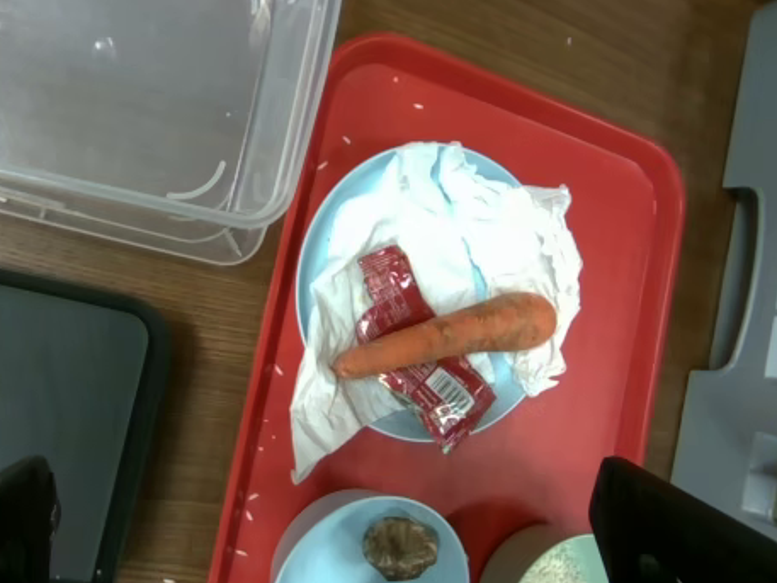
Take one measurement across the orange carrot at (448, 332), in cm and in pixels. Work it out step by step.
True span: about 13.3 cm
Edge pixels: (348, 350), (555, 314)
Apparent span = sqrt((555 - 348)^2 + (350 - 314)^2) = 210 px
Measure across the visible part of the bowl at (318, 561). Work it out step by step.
True span: about 10.3 cm
Edge pixels: (281, 542), (459, 542)
Apparent span = 459 - 281 = 178 px
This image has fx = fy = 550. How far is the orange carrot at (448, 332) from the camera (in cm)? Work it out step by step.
Depth = focal length * true span / apparent span = 550 * 13.3 / 210 = 34.8 cm
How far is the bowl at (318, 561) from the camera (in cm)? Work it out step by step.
Depth = focal length * true span / apparent span = 550 * 10.3 / 178 = 31.8 cm
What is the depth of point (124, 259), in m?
0.305
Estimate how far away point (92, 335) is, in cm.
29.6
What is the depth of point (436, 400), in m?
0.338
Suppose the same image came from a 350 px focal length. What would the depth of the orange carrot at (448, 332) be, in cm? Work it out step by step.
Depth = focal length * true span / apparent span = 350 * 13.3 / 210 = 22.2 cm
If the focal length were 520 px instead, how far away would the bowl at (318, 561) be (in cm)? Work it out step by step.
Depth = focal length * true span / apparent span = 520 * 10.3 / 178 = 30.1 cm
